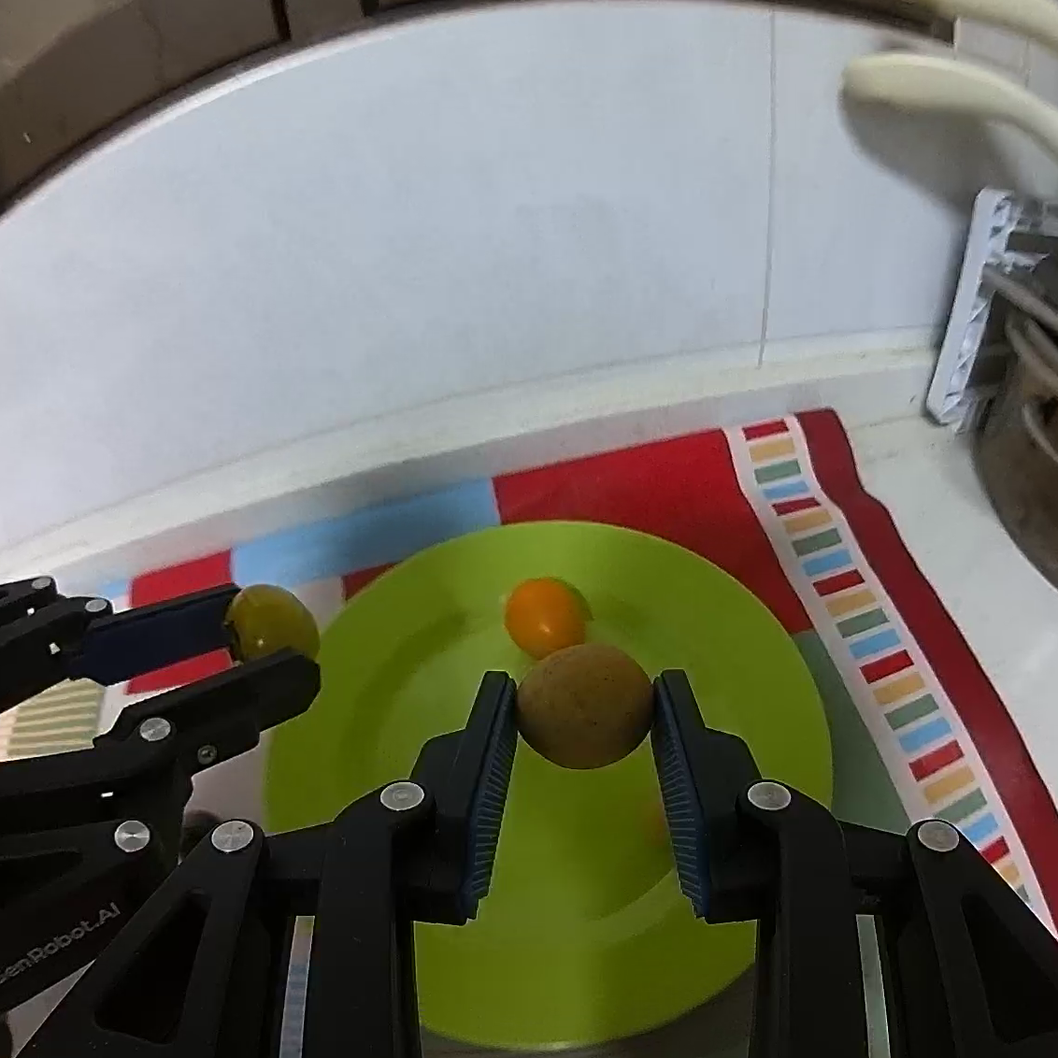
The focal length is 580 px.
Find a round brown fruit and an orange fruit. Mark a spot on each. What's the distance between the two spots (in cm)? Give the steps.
Round brown fruit: pixel (587, 701), depth ≈ 10.7 cm
Orange fruit: pixel (540, 617), depth ≈ 22.7 cm
Gap in the image plane ≈ 1.8 cm
Depth gap = 22.7 − 10.7 = 12.0 cm
Straight-line distance = √(gap in the image plane² + depth gap²) = √(1.8² + 12.0²) = 12.1 cm
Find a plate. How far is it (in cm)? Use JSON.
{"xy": [582, 946], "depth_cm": 15.6}
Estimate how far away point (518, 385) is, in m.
0.285
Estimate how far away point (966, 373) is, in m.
0.286
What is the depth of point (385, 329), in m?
0.245
